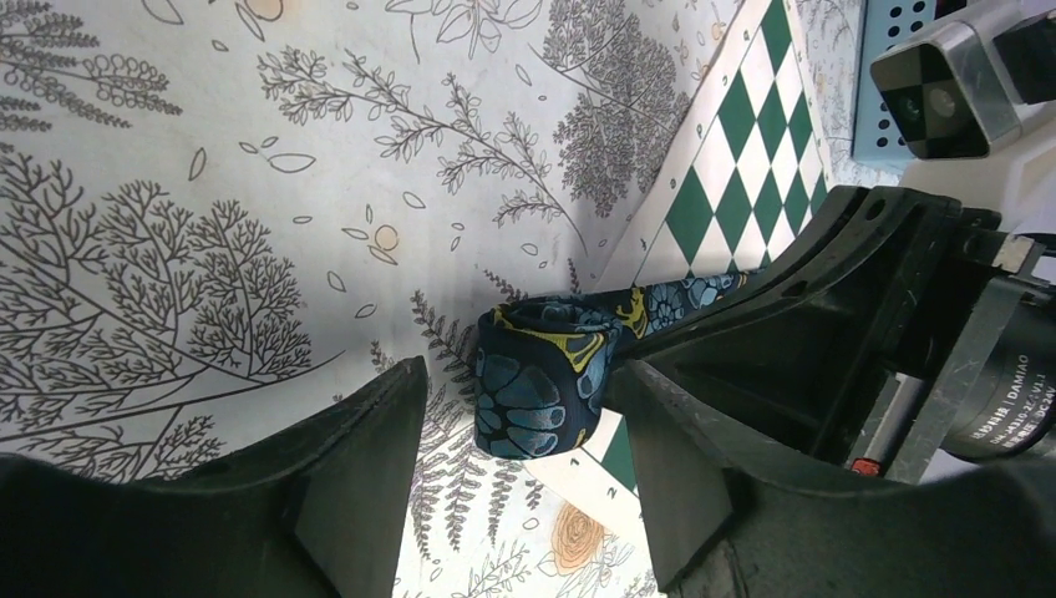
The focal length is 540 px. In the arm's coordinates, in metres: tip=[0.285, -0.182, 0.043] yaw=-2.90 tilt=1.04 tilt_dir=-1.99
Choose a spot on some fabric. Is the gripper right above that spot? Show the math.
Fabric: at (552, 336)
Spot straight below the gripper: (515, 370)
Error right in the image ≈ 0.007 m
Error up in the image ≈ 0.009 m
Image right, in the arm's axes = (cos(yaw), sin(yaw)) = (cos(-2.90), sin(-2.90)) = (-0.971, -0.239)
Image up, in the arm's axes = (-sin(yaw), cos(yaw)) = (0.239, -0.971)
Move = error right × image right + error up × image up = 0.007 × (-0.971, -0.239) + 0.009 × (0.239, -0.971) = (-0.005, -0.010) m
New position = tip + move = (0.285, -0.182) + (-0.005, -0.010) = (0.280, -0.192) m
Length of the move = √((-0.005)² + (-0.010)²) = 0.011 m
Lined up (within 0.02 m)? 0.011 < 0.02, so yes
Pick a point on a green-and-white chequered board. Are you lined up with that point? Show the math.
Green-and-white chequered board: at (735, 198)
Spot straight below the gripper: (515, 370)
Error right in the image ≈ 0.204 m
Error up in the image ≈ 0.061 m
Image right, in the arm's axes = (cos(yaw), sin(yaw)) = (cos(-2.90), sin(-2.90)) = (-0.971, -0.239)
Image up, in the arm's axes = (-sin(yaw), cos(yaw)) = (0.239, -0.971)
Move = error right × image right + error up × image up = 0.204 × (-0.971, -0.239) + 0.061 × (0.239, -0.971) = (-0.184, -0.108) m
New position = tip + move = (0.285, -0.182) + (-0.184, -0.108) = (0.101, -0.290) m
Length of the move = √((-0.184)² + (-0.108)²) = 0.213 m
Lined up (within 0.02 m)? 0.213 ≥ 0.02, so no
